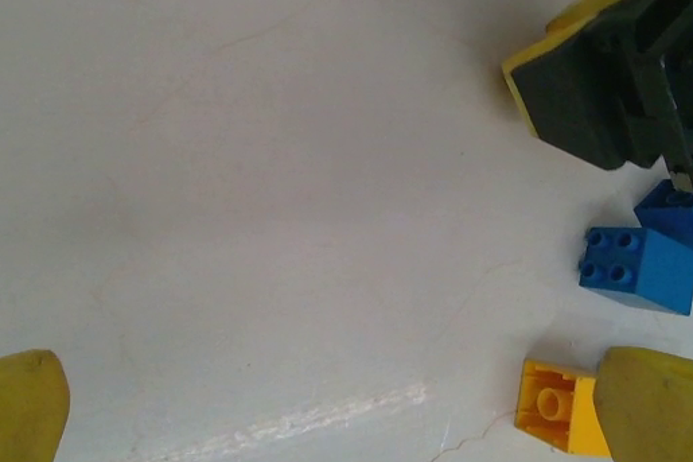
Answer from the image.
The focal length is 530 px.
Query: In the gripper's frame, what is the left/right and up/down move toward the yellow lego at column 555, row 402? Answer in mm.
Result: right 100, down 116
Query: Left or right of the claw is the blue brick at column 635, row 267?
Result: right
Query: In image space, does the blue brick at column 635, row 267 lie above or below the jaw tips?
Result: above
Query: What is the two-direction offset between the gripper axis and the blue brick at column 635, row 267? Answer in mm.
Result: right 141, down 68
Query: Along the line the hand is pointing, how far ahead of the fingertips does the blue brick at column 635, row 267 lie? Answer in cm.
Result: 13.1
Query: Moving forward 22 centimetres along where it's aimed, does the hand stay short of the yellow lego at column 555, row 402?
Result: no
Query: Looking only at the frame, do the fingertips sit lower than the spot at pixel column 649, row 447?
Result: no
